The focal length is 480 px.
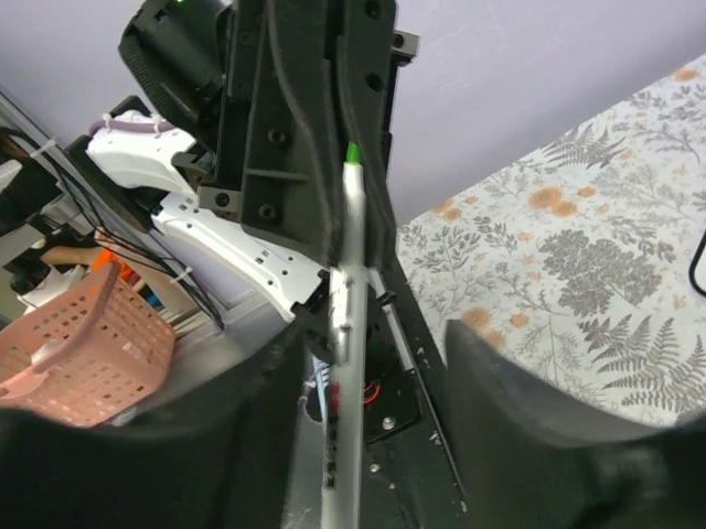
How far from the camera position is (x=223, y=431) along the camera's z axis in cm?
6.9

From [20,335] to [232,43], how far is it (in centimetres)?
89.1

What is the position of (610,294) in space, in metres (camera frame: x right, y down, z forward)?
(0.278, 0.033, 0.497)

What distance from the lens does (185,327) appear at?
2.950ft

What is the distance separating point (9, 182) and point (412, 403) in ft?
1.803

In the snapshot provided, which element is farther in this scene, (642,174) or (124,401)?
(124,401)

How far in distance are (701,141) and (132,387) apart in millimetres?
889

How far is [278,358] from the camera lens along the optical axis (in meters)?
0.107

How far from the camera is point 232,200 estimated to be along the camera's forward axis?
20.2cm

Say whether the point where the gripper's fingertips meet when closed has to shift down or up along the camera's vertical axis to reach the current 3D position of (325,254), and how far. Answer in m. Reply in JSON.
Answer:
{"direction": "up", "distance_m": 0.023}

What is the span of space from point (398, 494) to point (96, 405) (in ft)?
1.820

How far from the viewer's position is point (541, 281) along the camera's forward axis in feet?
1.830

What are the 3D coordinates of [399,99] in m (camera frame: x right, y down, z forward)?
(0.071, -0.248, 0.717)

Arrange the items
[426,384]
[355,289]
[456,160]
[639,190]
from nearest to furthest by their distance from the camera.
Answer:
[355,289] → [426,384] → [639,190] → [456,160]

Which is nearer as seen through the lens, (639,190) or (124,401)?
(639,190)

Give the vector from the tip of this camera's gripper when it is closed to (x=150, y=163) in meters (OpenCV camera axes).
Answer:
(-0.183, -0.107, 0.275)

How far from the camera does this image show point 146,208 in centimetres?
52.6

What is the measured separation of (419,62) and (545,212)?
0.283 metres

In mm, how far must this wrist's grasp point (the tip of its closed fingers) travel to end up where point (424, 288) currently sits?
512

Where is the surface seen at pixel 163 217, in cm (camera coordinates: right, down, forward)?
(-20.3, -5.0, 52.6)

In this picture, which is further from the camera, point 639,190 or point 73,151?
point 639,190

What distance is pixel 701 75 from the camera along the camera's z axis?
2.183ft

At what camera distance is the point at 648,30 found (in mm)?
718

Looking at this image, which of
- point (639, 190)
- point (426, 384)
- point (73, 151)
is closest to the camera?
point (73, 151)

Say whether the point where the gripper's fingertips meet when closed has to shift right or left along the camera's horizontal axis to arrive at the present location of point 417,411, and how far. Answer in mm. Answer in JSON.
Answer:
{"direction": "right", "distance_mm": 63}

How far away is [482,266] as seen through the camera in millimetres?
625

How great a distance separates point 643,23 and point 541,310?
0.520 meters
